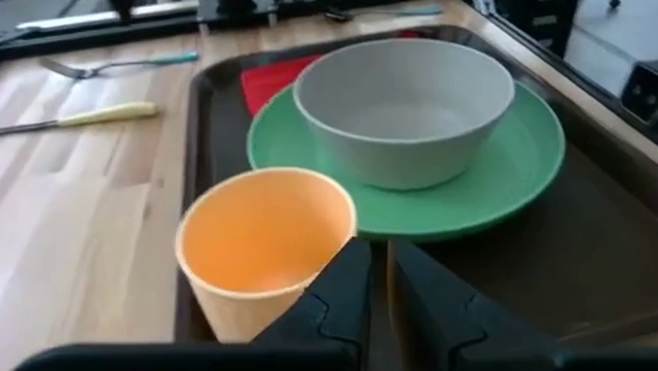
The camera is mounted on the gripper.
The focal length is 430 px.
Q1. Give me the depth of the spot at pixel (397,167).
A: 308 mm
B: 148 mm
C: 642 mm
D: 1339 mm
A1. A

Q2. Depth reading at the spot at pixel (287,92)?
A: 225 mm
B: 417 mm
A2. B

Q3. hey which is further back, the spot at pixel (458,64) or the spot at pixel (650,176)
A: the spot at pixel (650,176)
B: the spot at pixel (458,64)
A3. B

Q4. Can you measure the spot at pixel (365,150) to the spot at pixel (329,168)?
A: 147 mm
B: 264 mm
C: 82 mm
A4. C

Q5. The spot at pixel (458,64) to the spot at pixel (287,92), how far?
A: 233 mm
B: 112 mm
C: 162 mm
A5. C

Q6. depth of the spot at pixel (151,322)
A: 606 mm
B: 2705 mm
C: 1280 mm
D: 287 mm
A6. D

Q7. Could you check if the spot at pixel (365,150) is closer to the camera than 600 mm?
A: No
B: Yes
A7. B

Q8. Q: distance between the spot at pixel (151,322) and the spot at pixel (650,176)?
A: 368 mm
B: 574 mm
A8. A

